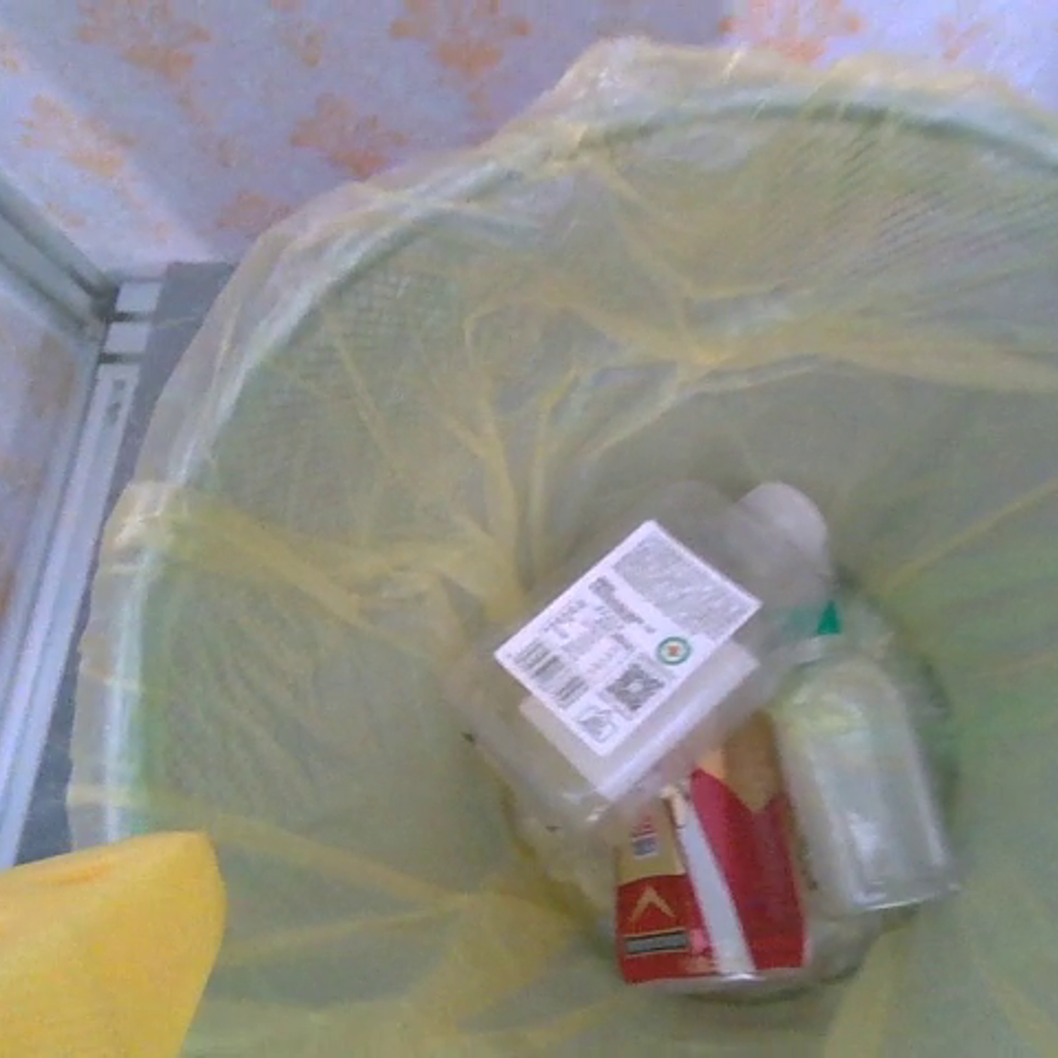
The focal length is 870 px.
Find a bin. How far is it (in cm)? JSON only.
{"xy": [1045, 369], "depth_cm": 22.3}
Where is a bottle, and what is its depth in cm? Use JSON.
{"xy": [668, 633], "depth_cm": 32.4}
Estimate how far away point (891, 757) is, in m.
0.377
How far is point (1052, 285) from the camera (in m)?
0.207
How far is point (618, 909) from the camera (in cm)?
34.4
